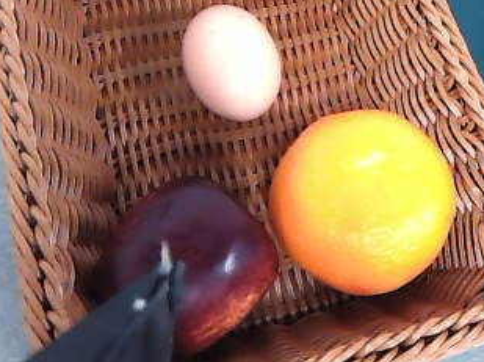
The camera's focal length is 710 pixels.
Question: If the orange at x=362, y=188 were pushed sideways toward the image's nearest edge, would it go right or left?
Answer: right

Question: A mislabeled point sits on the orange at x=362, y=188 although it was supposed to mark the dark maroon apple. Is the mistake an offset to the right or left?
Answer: right

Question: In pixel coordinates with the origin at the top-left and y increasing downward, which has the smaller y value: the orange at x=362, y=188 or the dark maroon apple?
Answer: the orange

